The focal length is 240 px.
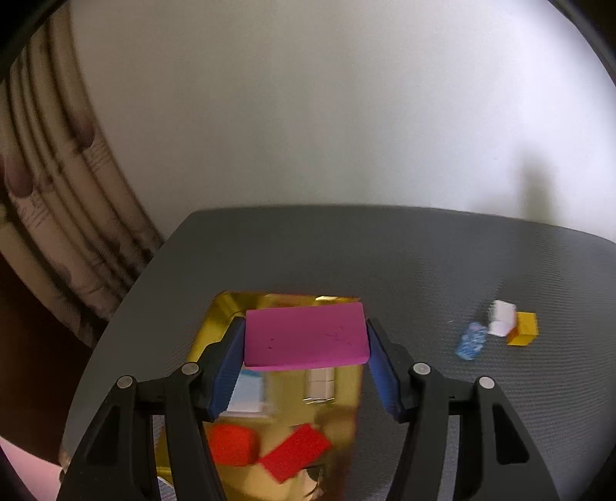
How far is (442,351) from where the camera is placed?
231mm

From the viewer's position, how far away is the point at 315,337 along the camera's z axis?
0.105m

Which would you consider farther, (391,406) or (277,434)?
(277,434)

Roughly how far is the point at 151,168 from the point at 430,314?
2.379ft

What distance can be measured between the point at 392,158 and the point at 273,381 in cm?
38.0

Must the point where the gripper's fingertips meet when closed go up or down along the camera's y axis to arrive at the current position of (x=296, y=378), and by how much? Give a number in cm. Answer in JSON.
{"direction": "down", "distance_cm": 9.8}

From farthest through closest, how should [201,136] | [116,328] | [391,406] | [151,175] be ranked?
[151,175] > [201,136] > [116,328] > [391,406]

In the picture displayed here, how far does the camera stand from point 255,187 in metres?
0.493

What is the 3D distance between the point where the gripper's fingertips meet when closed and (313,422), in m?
0.154

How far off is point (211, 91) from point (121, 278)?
2.205 feet

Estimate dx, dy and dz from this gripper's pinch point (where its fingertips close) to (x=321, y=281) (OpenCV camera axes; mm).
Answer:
(20, -4, 215)

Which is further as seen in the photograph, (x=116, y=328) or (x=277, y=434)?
(x=116, y=328)

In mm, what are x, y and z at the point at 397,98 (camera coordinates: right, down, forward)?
(140, -251, 286)

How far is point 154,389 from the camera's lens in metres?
0.062

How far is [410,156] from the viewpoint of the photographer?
1.148 ft

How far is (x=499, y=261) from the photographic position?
0.955ft

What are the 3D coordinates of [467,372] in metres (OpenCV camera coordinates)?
(0.184, 0.129, 0.204)

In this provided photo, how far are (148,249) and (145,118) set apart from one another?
468 mm

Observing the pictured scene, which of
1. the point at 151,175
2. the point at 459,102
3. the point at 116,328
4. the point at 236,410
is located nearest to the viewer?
the point at 236,410

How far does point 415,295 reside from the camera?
294mm

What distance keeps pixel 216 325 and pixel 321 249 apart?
0.203 m

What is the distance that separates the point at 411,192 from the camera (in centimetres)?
39.8

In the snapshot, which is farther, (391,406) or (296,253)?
(296,253)

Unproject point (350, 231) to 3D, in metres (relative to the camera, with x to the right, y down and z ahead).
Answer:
(0.075, -0.050, 0.407)

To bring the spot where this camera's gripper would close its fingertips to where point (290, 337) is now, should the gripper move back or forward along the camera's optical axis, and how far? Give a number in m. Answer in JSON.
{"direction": "back", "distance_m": 0.025}

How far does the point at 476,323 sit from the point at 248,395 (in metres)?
0.265

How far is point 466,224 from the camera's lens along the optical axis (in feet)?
1.185
